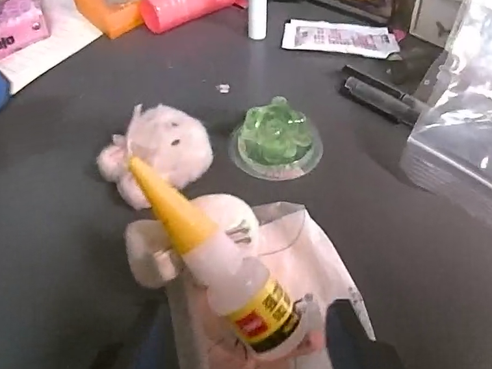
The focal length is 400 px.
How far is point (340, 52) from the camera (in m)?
0.256
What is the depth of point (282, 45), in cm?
26.2
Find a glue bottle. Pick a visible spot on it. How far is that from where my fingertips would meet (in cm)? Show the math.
Where the fingertips would meet: at (250, 314), depth ≈ 12.9 cm
Glue bottle: at (243, 292), depth ≈ 11.5 cm
Ahead = object depth − fingertip depth = 11.5 − 12.9 = -1.4 cm
Right of the fingertips ≈ -0.2 cm
Down from the fingertips ≈ -1.1 cm
Distance = √(ahead² + right² + down²) = √((-1.4)² + (-0.2)² + (-1.1)²) = 1.8 cm
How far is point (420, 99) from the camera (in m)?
0.216
